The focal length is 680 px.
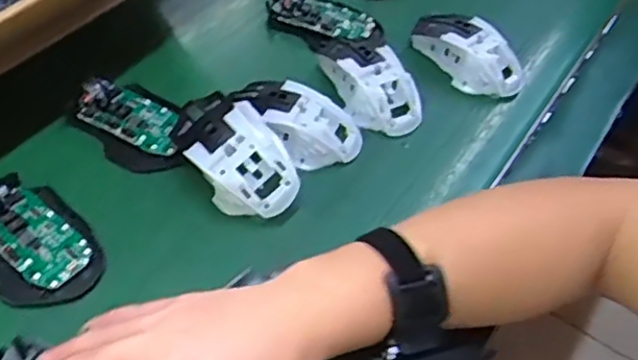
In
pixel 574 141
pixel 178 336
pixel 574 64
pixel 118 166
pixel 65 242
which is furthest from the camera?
pixel 574 64

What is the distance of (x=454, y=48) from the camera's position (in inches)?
23.87

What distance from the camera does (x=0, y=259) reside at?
455 mm

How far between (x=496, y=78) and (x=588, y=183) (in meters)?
0.17

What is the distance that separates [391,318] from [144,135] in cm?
26.3

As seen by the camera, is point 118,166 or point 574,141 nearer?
point 118,166

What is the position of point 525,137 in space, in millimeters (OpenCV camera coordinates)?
(178, -37, 586)

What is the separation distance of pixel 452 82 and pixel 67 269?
36.5 centimetres

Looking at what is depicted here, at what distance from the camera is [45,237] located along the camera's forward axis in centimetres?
46.9

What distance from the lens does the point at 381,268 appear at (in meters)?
0.39

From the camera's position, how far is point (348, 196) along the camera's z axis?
546 millimetres

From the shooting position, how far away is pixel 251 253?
51.1 centimetres

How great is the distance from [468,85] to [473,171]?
0.283 ft

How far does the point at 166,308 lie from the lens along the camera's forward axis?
0.40 m

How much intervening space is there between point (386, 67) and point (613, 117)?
0.22 meters

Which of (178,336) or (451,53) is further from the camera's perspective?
(451,53)

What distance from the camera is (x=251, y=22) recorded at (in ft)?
2.13

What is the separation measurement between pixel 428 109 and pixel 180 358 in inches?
12.43

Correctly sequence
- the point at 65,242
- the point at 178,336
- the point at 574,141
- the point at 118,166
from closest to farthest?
1. the point at 178,336
2. the point at 65,242
3. the point at 118,166
4. the point at 574,141

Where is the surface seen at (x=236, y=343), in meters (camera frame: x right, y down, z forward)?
(-0.044, 0.087, 0.362)

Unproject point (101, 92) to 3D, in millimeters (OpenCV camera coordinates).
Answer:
(-175, -70, 540)

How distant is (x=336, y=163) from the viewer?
0.55 meters

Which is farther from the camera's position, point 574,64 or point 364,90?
point 574,64
